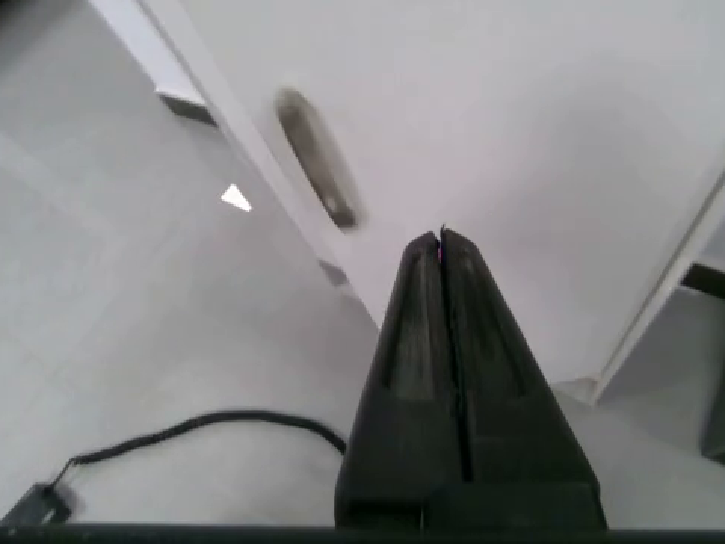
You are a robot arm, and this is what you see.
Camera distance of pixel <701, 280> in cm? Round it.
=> 92
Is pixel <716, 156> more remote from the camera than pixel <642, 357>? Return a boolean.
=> false
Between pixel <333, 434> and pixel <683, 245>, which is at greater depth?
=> pixel <333, 434>
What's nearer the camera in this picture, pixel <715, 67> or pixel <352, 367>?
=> pixel <715, 67>
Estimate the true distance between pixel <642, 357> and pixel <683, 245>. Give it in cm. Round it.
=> 57
